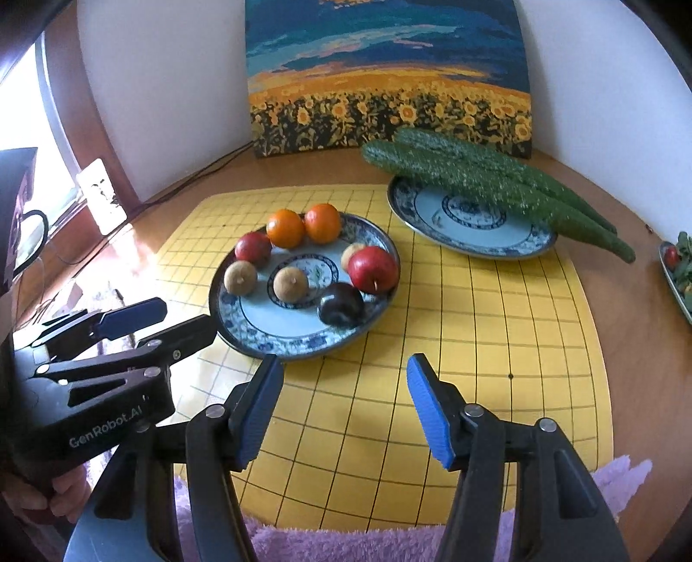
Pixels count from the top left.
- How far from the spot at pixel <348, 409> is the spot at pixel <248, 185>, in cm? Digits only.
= 34.3
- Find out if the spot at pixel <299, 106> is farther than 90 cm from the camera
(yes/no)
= no
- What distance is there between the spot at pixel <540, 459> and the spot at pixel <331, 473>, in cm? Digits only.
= 10.6
